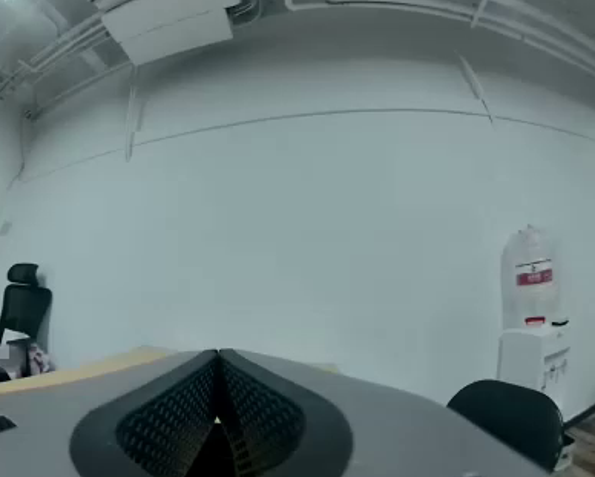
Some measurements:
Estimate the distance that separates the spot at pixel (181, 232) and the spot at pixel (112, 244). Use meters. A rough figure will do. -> 0.55 m
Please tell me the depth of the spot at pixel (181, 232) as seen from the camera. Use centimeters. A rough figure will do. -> 125 cm
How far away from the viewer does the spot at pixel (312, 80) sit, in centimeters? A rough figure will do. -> 151 cm
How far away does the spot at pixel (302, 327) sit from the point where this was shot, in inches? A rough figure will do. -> 45 in
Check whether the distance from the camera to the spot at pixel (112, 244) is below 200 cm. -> yes
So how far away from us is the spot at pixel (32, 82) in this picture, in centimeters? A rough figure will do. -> 111 cm
